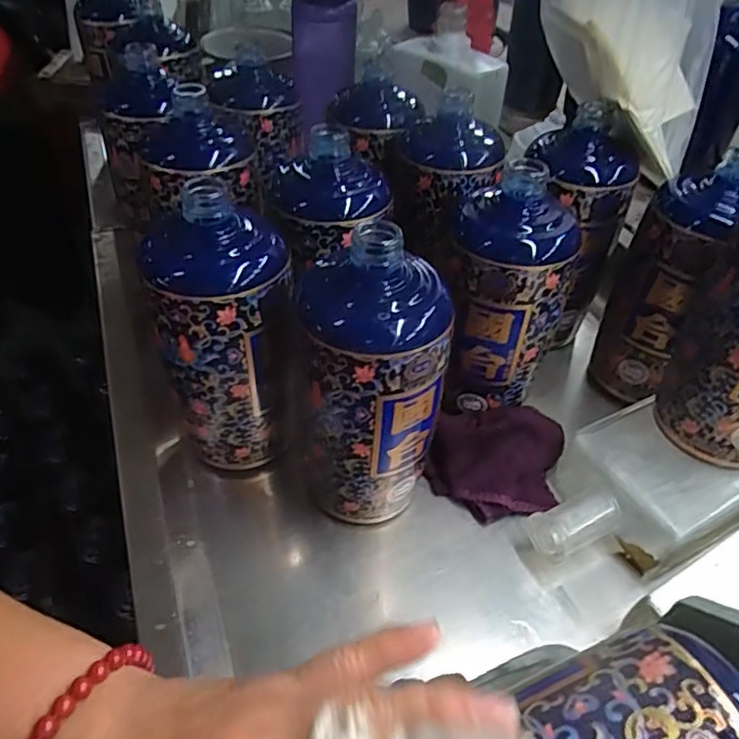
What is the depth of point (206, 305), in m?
0.329
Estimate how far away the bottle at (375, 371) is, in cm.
33.5
